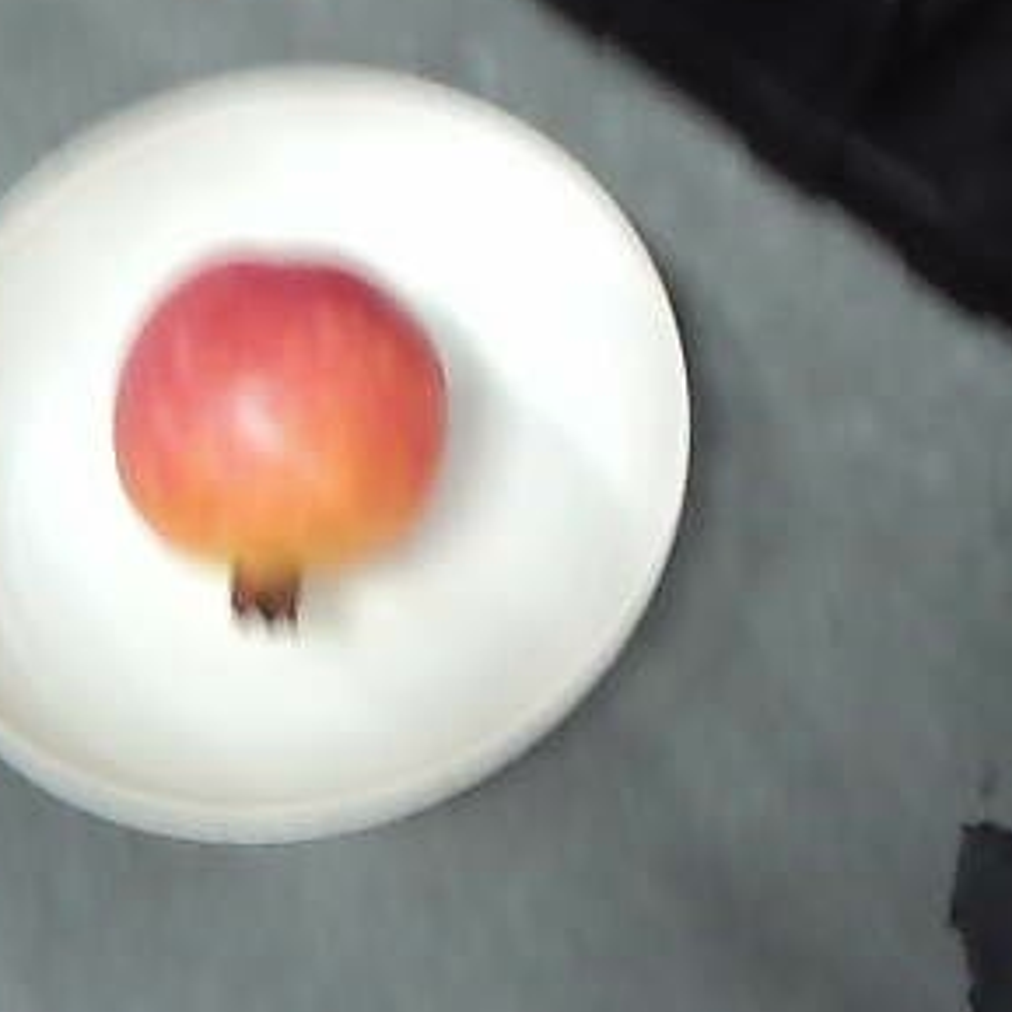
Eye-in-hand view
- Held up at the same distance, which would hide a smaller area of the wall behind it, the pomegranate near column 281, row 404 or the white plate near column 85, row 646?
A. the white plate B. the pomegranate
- B
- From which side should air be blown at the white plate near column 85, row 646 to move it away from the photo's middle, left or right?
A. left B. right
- B
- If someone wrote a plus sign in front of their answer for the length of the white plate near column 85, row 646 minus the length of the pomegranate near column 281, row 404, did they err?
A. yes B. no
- B
